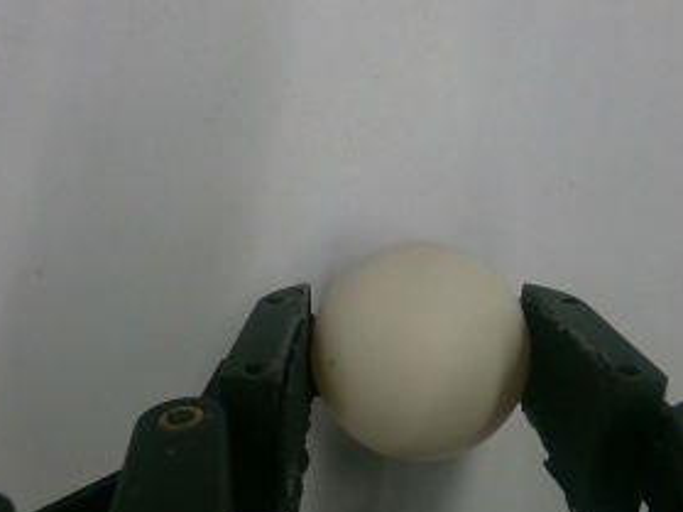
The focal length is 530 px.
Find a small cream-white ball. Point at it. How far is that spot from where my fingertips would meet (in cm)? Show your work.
Where the fingertips would meet: pixel (415, 329), depth ≈ 11.4 cm
Small cream-white ball: pixel (422, 351), depth ≈ 7.4 cm
Ahead = object depth − fingertip depth = 7.4 − 11.4 = -4.0 cm
Right of the fingertips ≈ -0.2 cm
Down from the fingertips ≈ 0.1 cm
Distance = √(ahead² + right² + down²) = √((-4.0)² + (-0.2)² + 0.1²) = 4.0 cm
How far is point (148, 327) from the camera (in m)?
0.124
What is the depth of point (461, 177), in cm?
12.5
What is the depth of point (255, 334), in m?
0.082
